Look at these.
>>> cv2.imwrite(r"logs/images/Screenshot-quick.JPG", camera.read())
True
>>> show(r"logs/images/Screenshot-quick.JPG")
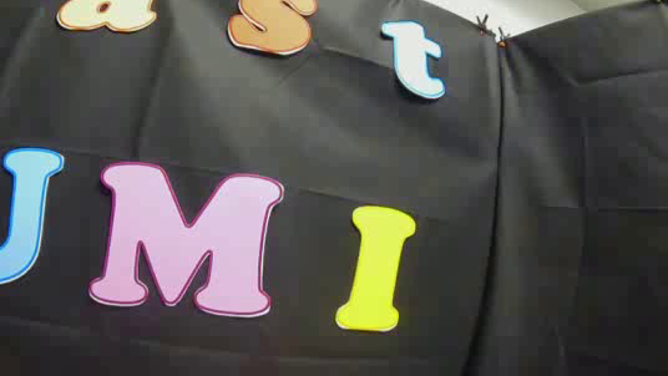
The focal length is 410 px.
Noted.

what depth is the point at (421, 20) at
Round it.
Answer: 45 inches
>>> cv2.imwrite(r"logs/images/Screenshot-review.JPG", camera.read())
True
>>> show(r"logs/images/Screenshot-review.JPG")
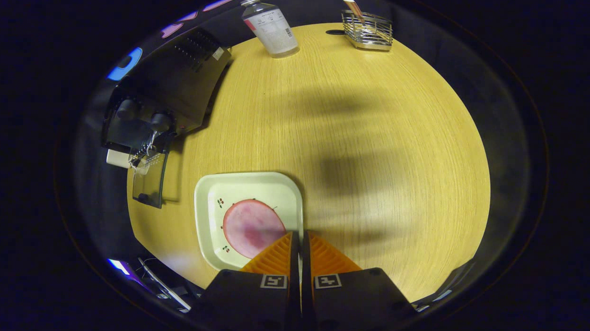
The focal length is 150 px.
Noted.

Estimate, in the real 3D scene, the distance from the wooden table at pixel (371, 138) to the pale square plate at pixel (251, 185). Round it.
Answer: 6 inches
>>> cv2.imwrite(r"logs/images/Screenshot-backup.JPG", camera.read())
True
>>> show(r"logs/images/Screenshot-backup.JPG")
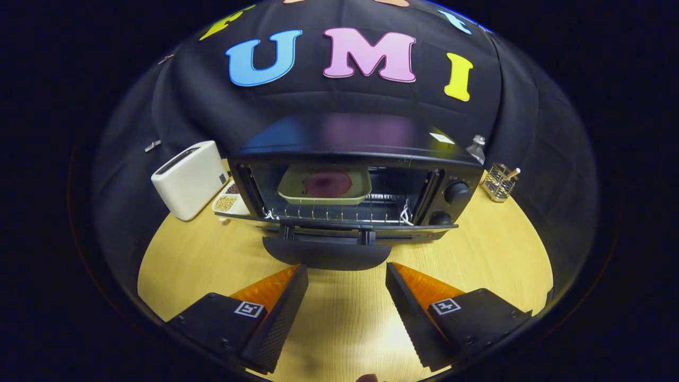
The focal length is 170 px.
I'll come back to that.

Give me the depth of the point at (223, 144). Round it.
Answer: 26 inches
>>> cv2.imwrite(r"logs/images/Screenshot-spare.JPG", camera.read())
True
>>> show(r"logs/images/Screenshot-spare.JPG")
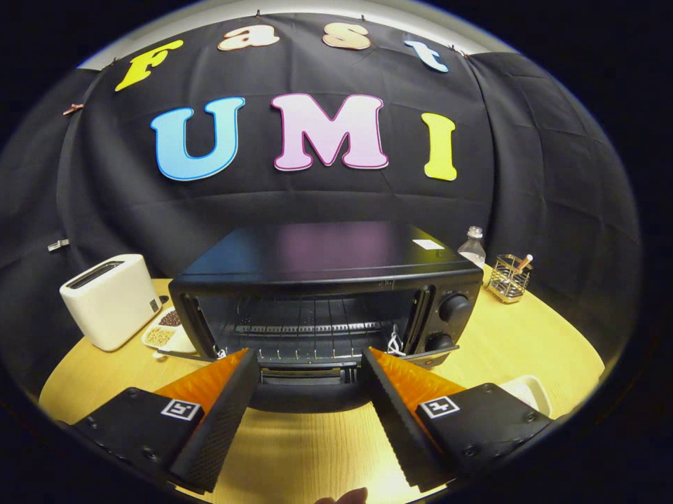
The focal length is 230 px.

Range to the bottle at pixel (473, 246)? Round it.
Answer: 16 inches
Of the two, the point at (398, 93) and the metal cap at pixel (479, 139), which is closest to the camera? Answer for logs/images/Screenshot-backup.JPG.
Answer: the metal cap at pixel (479, 139)
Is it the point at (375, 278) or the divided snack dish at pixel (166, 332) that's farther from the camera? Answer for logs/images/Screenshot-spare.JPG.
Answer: the divided snack dish at pixel (166, 332)
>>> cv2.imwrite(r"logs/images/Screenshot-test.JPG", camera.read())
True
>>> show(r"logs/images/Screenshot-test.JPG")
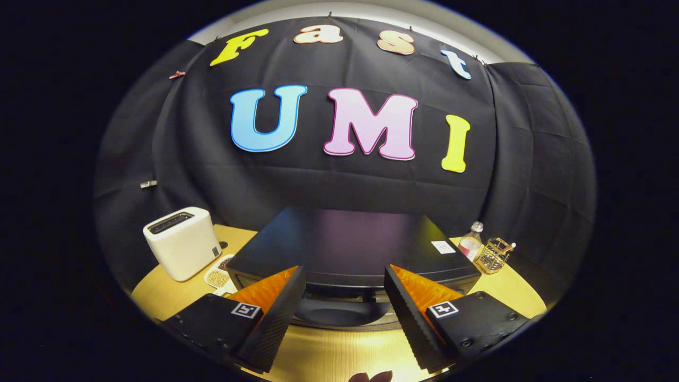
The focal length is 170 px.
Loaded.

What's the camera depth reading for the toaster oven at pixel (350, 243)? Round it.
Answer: 10 inches
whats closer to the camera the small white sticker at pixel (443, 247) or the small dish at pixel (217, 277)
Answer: the small white sticker
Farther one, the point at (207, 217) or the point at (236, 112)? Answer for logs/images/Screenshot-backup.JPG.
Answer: the point at (236, 112)
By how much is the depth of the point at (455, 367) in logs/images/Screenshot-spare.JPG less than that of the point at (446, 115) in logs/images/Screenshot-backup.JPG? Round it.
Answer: 13 inches
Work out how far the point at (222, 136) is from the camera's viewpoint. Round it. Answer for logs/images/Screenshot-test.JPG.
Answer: 22 inches
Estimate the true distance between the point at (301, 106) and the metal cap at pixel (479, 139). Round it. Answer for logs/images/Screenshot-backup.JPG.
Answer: 25 inches
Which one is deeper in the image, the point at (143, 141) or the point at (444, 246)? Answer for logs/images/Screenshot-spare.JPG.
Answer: the point at (143, 141)
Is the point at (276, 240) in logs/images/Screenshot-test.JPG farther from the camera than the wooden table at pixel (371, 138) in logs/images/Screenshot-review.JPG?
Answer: yes
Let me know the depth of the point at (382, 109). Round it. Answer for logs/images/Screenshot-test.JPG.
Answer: 23 inches
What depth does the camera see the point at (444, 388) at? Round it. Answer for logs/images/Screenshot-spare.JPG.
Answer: 3 inches
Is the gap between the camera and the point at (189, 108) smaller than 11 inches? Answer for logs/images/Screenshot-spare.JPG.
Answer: no
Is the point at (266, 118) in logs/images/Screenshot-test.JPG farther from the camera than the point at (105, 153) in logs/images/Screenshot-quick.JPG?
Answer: no
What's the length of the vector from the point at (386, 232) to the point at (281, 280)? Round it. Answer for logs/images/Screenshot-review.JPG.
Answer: 4 inches
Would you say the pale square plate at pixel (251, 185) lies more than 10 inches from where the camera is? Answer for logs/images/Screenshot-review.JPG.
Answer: no
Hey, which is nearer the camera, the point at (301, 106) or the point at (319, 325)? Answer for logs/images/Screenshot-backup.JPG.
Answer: the point at (319, 325)
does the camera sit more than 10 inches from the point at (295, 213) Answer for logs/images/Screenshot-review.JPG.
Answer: no
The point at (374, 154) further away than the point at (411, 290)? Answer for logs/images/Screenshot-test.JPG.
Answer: yes
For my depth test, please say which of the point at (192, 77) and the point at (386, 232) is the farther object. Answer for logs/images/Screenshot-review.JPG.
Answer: the point at (192, 77)
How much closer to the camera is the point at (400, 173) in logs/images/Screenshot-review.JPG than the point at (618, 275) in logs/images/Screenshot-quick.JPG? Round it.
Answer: 24 inches
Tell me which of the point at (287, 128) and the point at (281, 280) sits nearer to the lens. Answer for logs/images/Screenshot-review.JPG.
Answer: the point at (281, 280)
